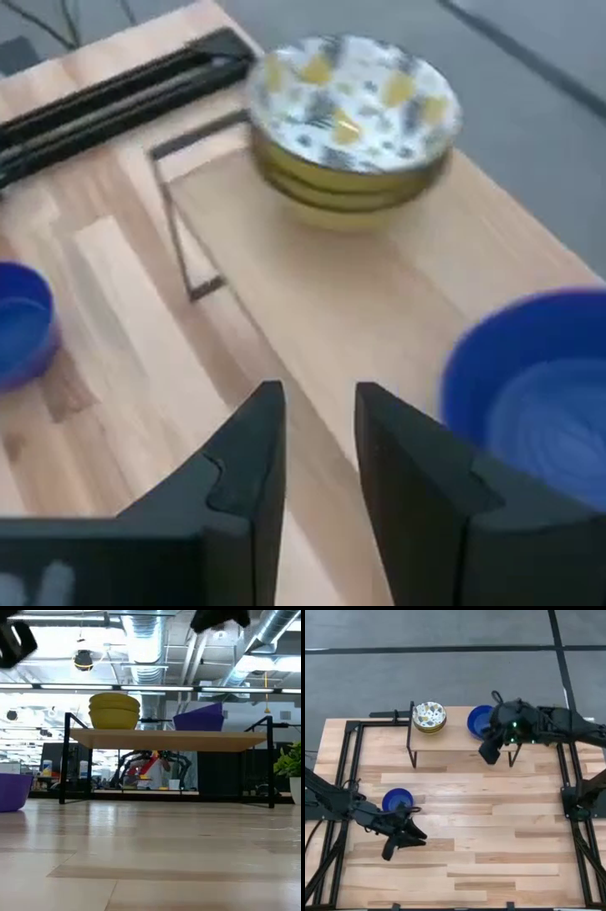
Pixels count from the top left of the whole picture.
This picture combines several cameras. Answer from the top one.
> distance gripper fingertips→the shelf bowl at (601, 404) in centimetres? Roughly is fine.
Something like 22 cm.
